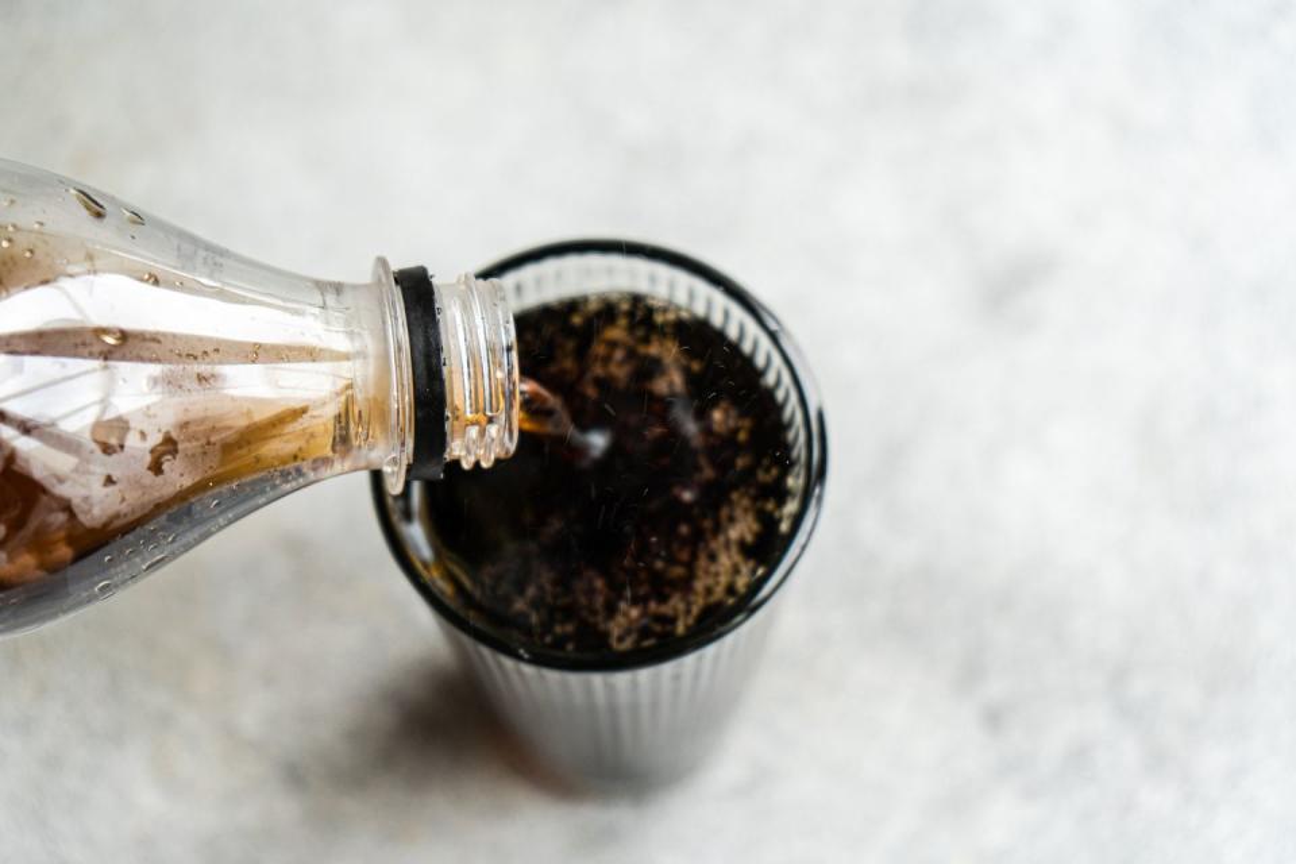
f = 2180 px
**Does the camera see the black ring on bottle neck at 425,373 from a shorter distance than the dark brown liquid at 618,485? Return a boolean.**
True

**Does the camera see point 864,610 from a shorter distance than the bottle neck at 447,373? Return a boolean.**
False

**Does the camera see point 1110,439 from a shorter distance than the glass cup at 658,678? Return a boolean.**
False

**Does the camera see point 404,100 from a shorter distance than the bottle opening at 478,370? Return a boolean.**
False

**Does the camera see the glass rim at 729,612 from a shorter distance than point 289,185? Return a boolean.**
True

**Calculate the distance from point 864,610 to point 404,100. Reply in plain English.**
The distance from point 864,610 to point 404,100 is 147 millimeters.

